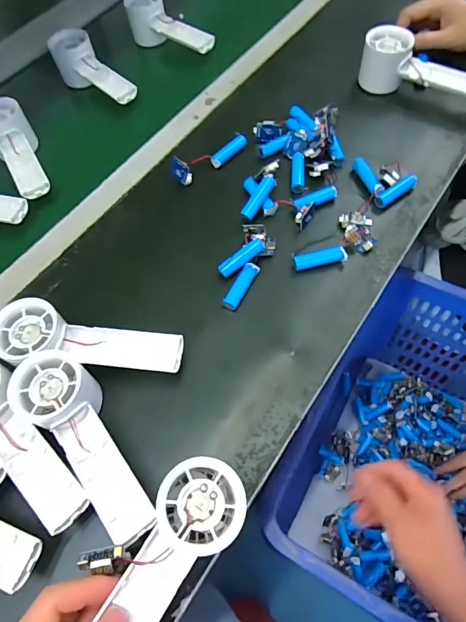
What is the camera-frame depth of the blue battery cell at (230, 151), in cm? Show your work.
Edges: (212, 165), (245, 137)
True span across the line of sight ≈ 5.3 cm
Span in pixels = √((245 − 212)² + (165 − 137)²) = 43 px
Focal length ≈ 410 px
Distance from the camera = focal length × true span / span in pixels = 410 × 5.3 / 43 = 50.5 cm
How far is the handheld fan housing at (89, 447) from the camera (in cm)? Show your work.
Edges: (26, 359), (153, 526)
True span across the line of sight ≈ 16.9 cm
Span in pixels = √((153 − 26)² + (526 − 359)²) = 210 px
Distance from the camera = focal length × true span / span in pixels = 410 × 16.9 / 210 = 33.0 cm
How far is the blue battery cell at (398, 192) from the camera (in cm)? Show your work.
Edges: (375, 205), (416, 177)
True span across the line of sight ≈ 5.4 cm
Span in pixels = √((416 − 375)² + (205 − 177)²) = 50 px
Distance from the camera = focal length × true span / span in pixels = 410 × 5.4 / 50 = 44.3 cm
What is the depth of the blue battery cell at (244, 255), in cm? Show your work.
Edges: (219, 274), (263, 241)
True span across the line of sight ≈ 5.5 cm
Span in pixels = √((263 − 219)² + (274 − 241)²) = 55 px
Distance from the camera = focal length × true span / span in pixels = 410 × 5.5 / 55 = 41.0 cm
